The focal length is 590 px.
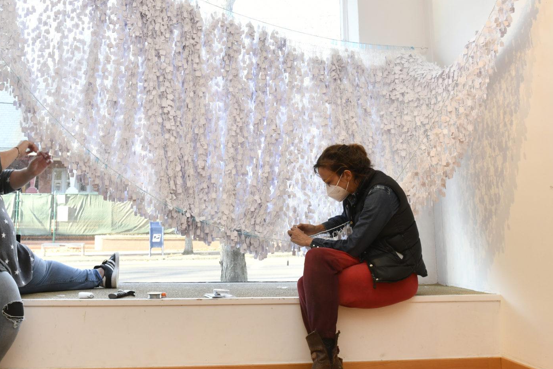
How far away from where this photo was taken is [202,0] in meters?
2.16

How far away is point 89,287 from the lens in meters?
2.38

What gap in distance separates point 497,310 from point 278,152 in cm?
100

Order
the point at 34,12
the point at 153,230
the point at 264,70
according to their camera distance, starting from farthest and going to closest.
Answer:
1. the point at 153,230
2. the point at 264,70
3. the point at 34,12

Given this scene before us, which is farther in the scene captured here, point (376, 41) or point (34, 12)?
point (376, 41)

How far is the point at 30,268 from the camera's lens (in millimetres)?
2155

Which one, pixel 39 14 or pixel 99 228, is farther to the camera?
pixel 99 228

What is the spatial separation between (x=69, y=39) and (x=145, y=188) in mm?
592

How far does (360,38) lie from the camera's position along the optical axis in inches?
113

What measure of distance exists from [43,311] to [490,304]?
1.63m

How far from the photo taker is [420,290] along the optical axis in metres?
2.57

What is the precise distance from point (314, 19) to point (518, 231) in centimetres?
141

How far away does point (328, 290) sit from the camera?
6.85 feet

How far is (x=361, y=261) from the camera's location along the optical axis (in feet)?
7.14

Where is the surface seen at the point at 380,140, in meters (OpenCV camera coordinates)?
(0.41, -0.18, 2.47)

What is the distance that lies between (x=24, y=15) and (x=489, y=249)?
1.94 meters

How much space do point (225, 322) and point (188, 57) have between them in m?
0.97

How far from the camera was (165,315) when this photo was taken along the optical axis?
6.83 ft

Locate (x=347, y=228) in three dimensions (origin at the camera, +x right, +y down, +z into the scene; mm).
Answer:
(259, 162, 2331)

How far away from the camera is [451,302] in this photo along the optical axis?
234cm

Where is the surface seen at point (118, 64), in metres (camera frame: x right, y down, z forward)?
(-0.56, -0.43, 2.04)

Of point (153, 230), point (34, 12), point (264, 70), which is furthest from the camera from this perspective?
point (153, 230)
